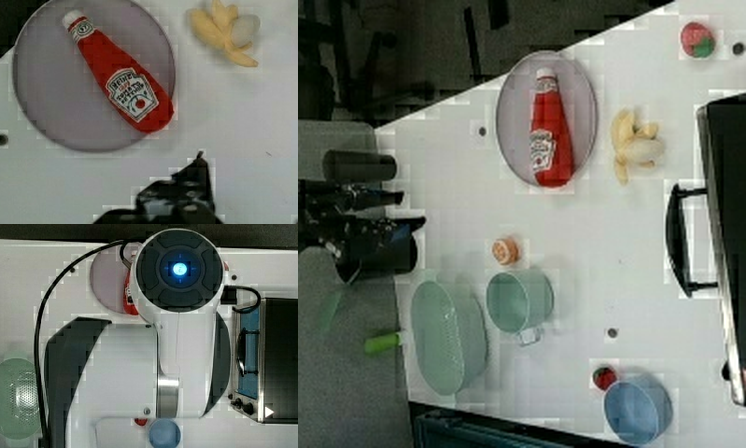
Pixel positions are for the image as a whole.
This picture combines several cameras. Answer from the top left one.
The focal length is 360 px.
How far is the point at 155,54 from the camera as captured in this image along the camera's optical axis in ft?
1.81

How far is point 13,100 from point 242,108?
1.171 ft

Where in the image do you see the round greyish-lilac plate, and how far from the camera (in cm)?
(45, 111), 56.3 cm

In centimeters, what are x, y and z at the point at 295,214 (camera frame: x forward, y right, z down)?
(56.1, 23.2, 16.3)

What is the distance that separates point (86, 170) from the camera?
1.902 feet

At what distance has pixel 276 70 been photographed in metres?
0.56

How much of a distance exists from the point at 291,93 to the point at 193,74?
0.525 ft

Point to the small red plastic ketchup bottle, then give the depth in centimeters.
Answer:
(118, 85), 51.4 centimeters

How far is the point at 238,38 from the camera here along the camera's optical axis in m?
0.55

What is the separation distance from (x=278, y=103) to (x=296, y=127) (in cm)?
4.9

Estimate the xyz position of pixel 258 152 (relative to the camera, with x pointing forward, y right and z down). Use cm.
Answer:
(56.6, 17.4, 6.5)

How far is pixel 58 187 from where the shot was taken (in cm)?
58.4

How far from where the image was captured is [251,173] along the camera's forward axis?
567 mm

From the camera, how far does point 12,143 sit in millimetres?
590

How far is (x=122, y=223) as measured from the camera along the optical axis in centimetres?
10.2

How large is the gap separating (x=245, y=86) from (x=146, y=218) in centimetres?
48.1
